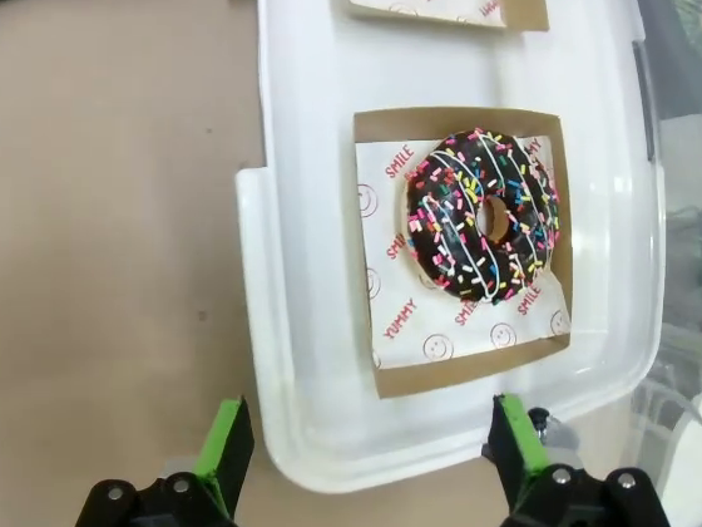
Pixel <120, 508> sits 3.2 inches from the camera.
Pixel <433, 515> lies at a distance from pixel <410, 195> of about 8.1 inches.
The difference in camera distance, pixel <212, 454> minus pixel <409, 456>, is -5.3 inches.
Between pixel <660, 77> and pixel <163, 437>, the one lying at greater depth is pixel <660, 77>.
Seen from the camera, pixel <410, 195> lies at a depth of 8.8 inches.
